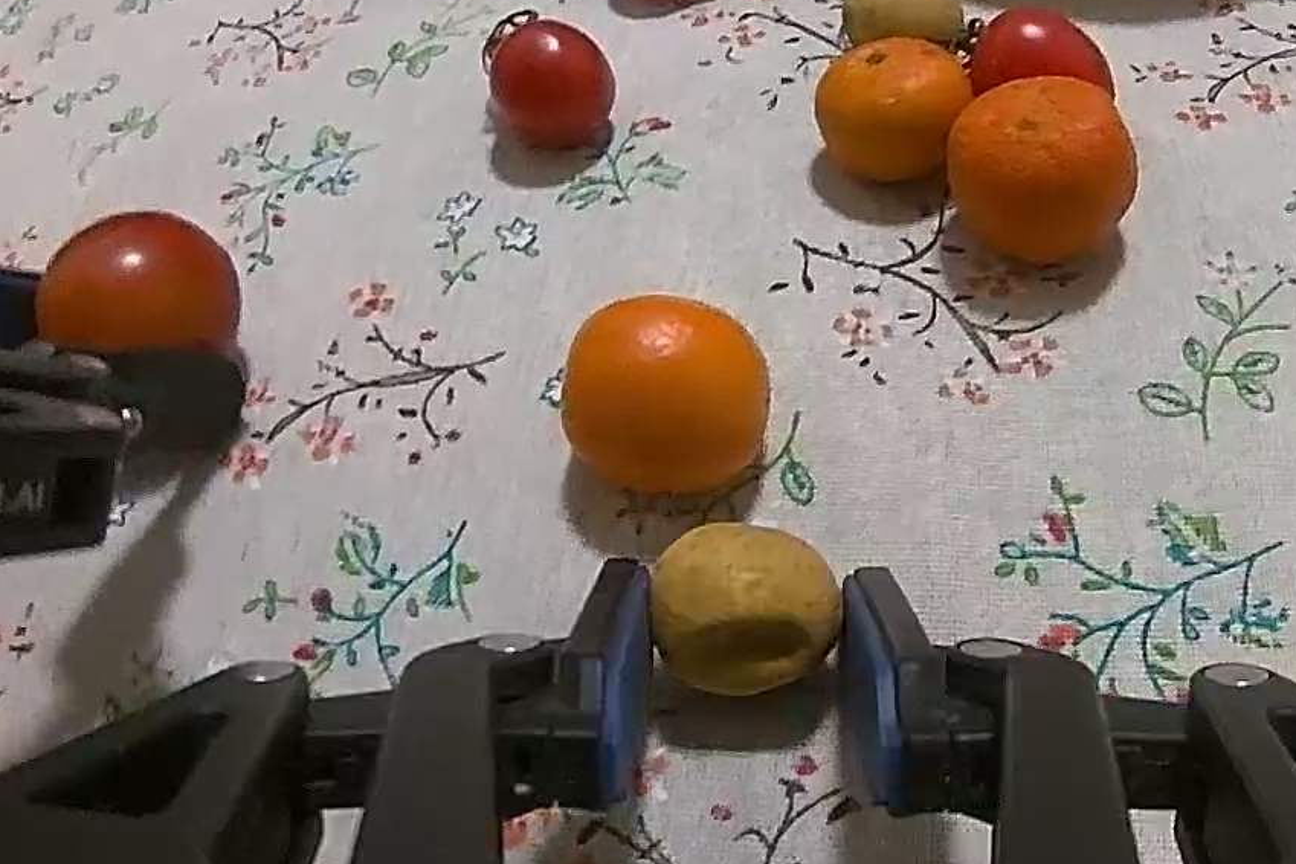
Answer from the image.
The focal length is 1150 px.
Would the small yellow-brown fruit seen at column 747, row 609 need a longer hook than the small red tomato seen at column 1040, row 52 to pull it in to the camera? Format: JSON
Answer:
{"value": "no"}
Suppose a tracker confused the two and placed the single orange seen at column 666, row 393 at the small red tomato seen at column 1040, row 52's location. In the image, is its error toward the right or left? Format: JSON
Answer:
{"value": "right"}
Rotate this picture by 180°. Which side is the small yellow-brown fruit seen at column 747, row 609 on relative to the small red tomato seen at column 1040, row 52, left or right? Format: JSON
Answer:
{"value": "right"}
Would the small yellow-brown fruit seen at column 747, row 609 take up more of the picture if it were relocated to the small red tomato seen at column 1040, row 52's position? Format: JSON
Answer:
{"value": "no"}
